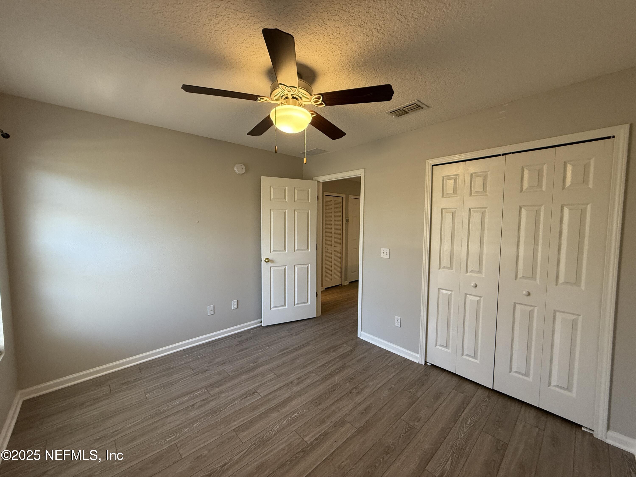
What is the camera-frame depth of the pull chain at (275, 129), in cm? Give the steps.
Edges: (274, 110), (276, 153)
Physical size across the line of sight ≈ 26.7 cm
Apparent size = sqrt((276 - 274)^2 + (153 - 110)^2) = 43 px
Focal length ≈ 260 px
Depth = focal length * physical size / apparent size = 260 * 26.7 / 43 = 161.4 cm
